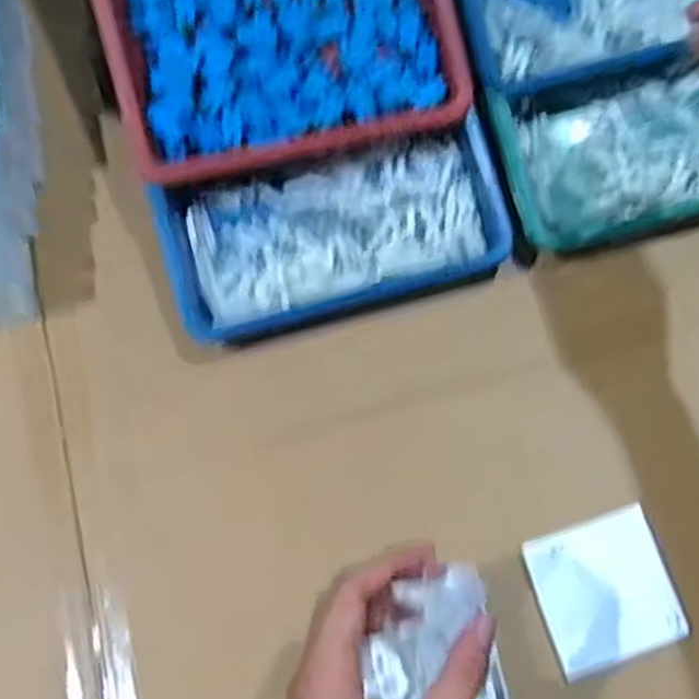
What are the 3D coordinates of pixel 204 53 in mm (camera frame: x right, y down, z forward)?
(-99, -208, 624)

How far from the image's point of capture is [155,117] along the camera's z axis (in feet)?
2.019

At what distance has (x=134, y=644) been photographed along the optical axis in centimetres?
58.4

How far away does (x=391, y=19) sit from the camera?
626 mm

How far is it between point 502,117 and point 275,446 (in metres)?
0.288

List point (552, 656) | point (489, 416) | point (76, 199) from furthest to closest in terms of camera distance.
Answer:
point (76, 199) > point (489, 416) > point (552, 656)

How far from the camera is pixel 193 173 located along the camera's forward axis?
0.620m

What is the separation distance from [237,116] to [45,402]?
0.242 m

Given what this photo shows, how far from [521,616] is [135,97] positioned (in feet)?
1.430

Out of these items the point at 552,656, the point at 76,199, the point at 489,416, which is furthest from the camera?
the point at 76,199

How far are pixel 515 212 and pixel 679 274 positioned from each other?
0.130m

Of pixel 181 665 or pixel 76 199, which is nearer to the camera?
pixel 181 665

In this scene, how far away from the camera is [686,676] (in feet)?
1.774

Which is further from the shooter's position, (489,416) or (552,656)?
(489,416)

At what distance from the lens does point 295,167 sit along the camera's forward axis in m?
0.652

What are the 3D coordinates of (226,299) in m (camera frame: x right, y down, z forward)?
(-0.085, -0.036, 0.638)

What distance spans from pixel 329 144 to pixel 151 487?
10.54 inches

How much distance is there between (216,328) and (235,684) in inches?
9.38

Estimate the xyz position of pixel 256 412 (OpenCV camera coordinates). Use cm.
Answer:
(-6.3, 4.5, 62.7)

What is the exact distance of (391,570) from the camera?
43.0 centimetres

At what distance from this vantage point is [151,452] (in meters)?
0.615

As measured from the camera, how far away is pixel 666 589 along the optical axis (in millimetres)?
553

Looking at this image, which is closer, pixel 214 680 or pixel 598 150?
pixel 214 680
